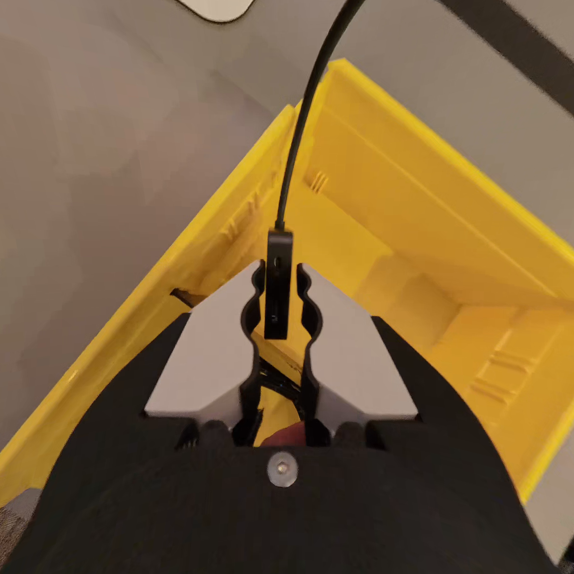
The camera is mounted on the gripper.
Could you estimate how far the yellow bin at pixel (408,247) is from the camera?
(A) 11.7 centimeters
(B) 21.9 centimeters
(B) 21.9 centimeters
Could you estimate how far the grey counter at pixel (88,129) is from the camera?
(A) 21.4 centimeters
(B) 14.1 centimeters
(A) 21.4 centimeters
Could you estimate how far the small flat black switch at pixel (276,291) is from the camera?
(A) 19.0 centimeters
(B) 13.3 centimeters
(B) 13.3 centimeters
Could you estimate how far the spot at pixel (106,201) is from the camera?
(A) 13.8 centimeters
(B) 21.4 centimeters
(B) 21.4 centimeters
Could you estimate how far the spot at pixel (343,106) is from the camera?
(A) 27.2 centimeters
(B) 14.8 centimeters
(B) 14.8 centimeters
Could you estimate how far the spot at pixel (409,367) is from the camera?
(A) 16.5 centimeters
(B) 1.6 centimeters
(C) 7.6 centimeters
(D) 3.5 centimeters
(C) 7.6 centimeters
